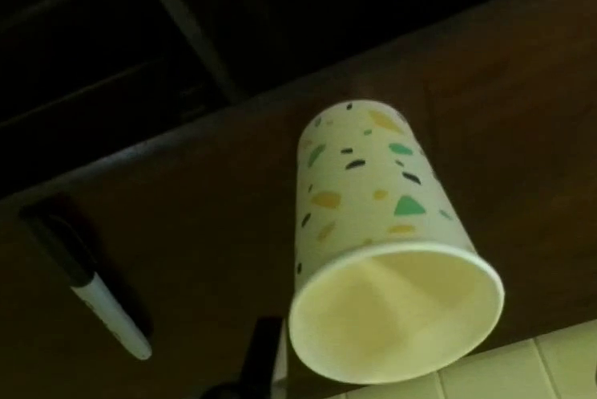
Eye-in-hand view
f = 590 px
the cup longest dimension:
4.7 in
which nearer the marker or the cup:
the cup
